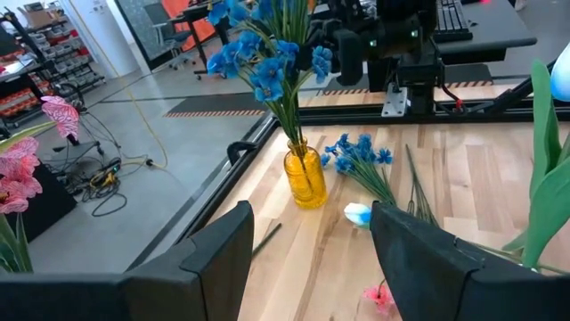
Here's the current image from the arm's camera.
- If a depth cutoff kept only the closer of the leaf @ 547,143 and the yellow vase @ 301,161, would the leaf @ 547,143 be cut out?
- No
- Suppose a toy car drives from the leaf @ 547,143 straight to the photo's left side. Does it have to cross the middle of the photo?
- Yes
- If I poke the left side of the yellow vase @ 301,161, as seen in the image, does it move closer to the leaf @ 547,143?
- Yes
